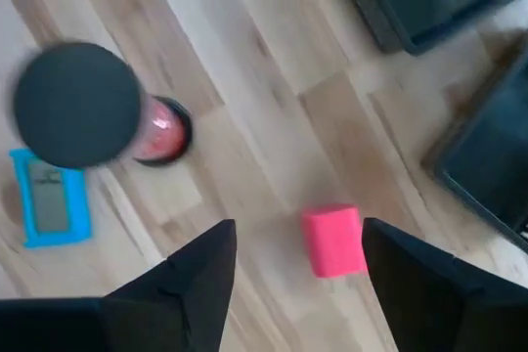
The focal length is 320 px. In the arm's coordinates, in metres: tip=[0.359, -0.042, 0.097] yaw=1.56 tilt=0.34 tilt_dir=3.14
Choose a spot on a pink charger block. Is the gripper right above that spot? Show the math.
Pink charger block: at (330, 223)
Going straight down, the gripper lands at: (291, 199)
Offset right in the image ≈ 0.021 m
Offset up in the image ≈ -0.011 m
Image right, in the arm's axes = (cos(yaw), sin(yaw)) = (cos(1.56), sin(1.56)) = (0.011, 1.000)
Image up, in the arm's axes = (-sin(yaw), cos(yaw)) = (-1.000, 0.011)
Move = offset right * image right + offset up * image up = 0.021 * (0.011, 1.000) + (-0.011) * (-1.000, 0.011) = (0.011, 0.021) m
Target = tip + move = (0.359, -0.042) + (0.011, 0.021) = (0.370, -0.021) m
Distance to move = sqrt(0.011^2 + 0.021^2) = 0.024 m
Lined up (within 0.02 m)? 0.024 >= 0.02, so no
